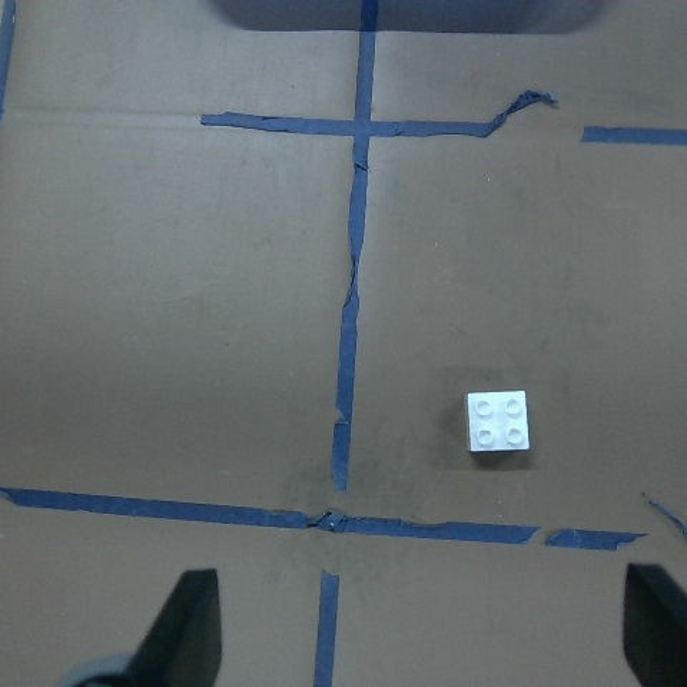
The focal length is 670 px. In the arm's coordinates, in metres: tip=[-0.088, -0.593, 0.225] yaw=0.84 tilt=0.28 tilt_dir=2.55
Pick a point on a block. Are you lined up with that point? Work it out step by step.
Block: at (498, 418)
Spot straight below the gripper: (410, 510)
Gap right in the picture ~ 0.050 m
Gap up in the picture ~ 0.049 m
Picture right, in the arm's axes = (cos(yaw), sin(yaw)) = (cos(0.84), sin(0.84)) = (0.667, 0.745)
Picture up, in the arm's axes = (-sin(yaw), cos(yaw)) = (-0.745, 0.667)
Move = gap right * picture right + gap up * picture up = 0.050 * (0.667, 0.745) + 0.049 * (-0.745, 0.667) = (-0.003, 0.070) m
New position = tip + move = (-0.088, -0.593) + (-0.003, 0.070) = (-0.091, -0.523) m
Distance to move = sqrt((-0.003)**2 + 0.070**2) = 0.070 m
Lined up (within 0.02 m)? 0.070 >= 0.02, so no
